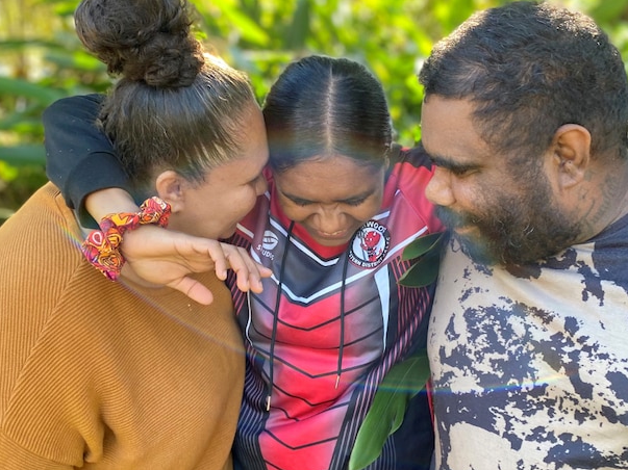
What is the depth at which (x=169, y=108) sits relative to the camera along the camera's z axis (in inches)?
51.7

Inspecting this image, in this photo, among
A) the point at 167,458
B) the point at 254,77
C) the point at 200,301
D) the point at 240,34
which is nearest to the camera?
the point at 200,301

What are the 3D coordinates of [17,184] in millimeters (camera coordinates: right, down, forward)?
(-1795, -305, 4458)

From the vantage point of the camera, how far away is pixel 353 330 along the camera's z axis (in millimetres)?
1490

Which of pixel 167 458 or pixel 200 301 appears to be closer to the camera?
pixel 200 301

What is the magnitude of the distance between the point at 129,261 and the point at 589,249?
81 centimetres

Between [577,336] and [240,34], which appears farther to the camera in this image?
[240,34]

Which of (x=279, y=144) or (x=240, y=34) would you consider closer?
(x=279, y=144)

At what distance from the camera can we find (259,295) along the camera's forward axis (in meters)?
1.52

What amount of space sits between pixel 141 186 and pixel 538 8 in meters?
0.80

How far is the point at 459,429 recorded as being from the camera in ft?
4.56

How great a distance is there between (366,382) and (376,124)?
54 cm

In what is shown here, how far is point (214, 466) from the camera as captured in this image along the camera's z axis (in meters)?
1.51

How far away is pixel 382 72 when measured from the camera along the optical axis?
10.3 ft

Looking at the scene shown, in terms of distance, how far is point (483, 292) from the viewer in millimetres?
1401

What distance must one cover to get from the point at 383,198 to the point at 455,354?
367 mm

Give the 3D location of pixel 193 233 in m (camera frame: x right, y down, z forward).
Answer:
(-0.23, 0.00, 1.39)

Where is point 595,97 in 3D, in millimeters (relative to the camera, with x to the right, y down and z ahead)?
(511, -251, 1297)

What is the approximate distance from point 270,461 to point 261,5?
2.92 meters

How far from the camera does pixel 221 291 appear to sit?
4.96 feet

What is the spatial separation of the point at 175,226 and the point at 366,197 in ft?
1.26

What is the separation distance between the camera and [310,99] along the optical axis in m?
1.46

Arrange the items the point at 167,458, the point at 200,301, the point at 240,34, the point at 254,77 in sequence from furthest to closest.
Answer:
the point at 240,34
the point at 254,77
the point at 167,458
the point at 200,301
